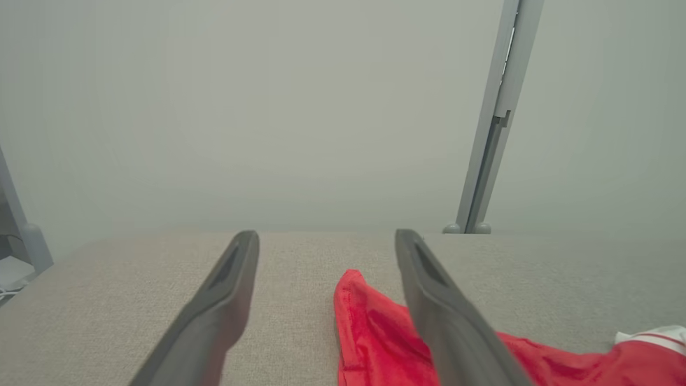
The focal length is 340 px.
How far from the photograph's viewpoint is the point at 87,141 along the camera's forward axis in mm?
676

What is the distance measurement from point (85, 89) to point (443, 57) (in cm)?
68.5

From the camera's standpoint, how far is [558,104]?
2.392 feet

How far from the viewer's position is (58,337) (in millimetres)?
290

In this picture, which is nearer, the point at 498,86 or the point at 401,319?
the point at 401,319

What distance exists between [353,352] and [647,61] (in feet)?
2.766

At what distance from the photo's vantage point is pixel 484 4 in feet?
2.126

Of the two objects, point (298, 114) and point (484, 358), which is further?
point (298, 114)

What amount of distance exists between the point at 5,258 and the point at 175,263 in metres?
0.998

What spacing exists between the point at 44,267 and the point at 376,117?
84.9 centimetres

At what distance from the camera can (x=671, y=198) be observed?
32.59 inches

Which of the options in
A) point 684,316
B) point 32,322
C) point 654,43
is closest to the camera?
point 32,322

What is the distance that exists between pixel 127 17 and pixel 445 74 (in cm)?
59.2

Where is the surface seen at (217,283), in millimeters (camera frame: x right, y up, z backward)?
(-30, -22, -80)

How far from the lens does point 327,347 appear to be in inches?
11.25

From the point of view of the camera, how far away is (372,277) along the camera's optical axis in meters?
0.384

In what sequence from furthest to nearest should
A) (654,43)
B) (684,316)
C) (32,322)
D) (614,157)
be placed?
(614,157) > (654,43) > (684,316) > (32,322)

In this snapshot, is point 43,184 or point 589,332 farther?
point 43,184

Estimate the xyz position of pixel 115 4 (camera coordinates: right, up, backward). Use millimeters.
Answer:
(-394, 327, -593)

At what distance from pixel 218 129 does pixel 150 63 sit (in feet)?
0.544

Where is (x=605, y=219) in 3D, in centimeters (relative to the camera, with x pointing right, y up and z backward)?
(64.8, -6.6, -84.4)

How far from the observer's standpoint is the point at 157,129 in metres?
0.682

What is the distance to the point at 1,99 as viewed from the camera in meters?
0.626
